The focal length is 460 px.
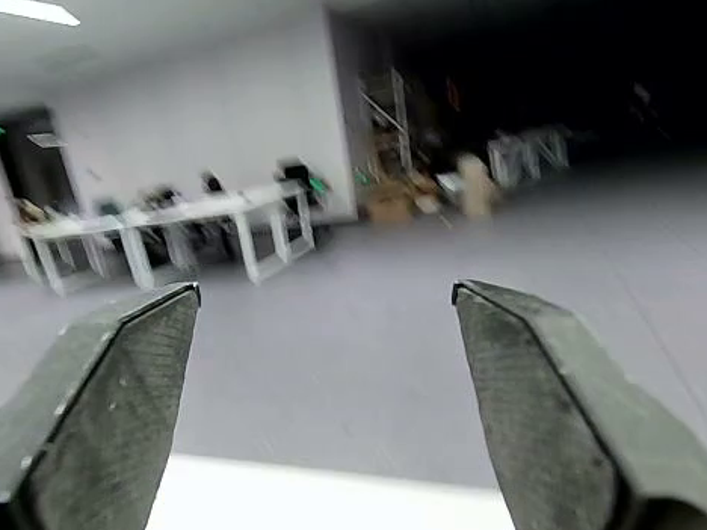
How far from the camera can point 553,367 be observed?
0.064 m

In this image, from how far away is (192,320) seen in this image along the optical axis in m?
0.099

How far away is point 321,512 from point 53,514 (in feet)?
1.501

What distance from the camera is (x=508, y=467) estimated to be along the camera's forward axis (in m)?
0.077

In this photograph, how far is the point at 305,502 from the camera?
475 mm

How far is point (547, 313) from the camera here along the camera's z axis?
0.241 ft

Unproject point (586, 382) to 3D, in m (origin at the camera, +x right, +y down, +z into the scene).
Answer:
(0.030, 0.015, 0.061)

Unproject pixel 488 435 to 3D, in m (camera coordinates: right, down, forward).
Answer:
(0.025, 0.032, 0.087)

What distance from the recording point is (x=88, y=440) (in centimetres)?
6.0

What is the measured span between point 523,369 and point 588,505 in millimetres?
20

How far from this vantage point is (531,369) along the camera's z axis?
69mm

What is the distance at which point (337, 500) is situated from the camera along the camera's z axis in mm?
471

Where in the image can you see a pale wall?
[228,101]

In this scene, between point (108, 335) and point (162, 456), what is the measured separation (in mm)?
28
